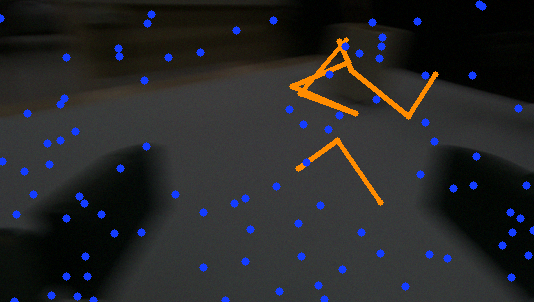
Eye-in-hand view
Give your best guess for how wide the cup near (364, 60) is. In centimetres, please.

9.8 centimetres

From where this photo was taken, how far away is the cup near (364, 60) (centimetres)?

39.6 centimetres

